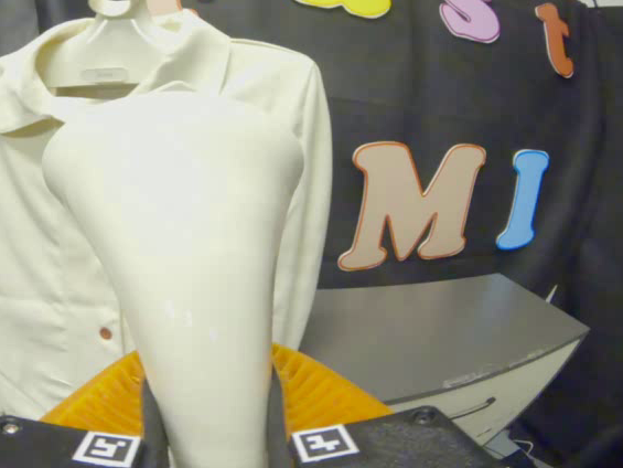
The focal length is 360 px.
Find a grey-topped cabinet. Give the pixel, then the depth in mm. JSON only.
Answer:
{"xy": [452, 337], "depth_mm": 506}

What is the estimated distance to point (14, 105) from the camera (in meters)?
0.227

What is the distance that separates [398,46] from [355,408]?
2.505ft

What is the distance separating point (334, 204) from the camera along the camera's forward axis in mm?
734

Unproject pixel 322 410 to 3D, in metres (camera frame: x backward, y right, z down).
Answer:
(-0.094, 0.007, 0.058)

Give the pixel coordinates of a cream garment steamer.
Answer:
(182, 242)

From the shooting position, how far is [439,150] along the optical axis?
74.8 cm

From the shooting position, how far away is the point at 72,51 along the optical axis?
0.249 metres

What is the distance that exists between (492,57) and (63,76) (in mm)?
894

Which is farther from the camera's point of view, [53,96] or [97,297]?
[97,297]

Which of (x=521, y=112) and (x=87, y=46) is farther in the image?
(x=521, y=112)

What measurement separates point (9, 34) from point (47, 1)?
5.38 inches

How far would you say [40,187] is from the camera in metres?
0.261

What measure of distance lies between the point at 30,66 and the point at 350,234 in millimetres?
665

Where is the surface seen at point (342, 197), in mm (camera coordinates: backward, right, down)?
(-730, 64, -84)

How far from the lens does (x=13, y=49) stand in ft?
1.295

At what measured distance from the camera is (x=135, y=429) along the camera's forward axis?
0.074 meters

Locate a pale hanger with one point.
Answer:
(121,6)

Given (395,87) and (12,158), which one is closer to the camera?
(12,158)

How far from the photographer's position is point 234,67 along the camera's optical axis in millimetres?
286

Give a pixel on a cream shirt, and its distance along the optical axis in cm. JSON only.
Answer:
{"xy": [6, 221], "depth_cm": 26.1}
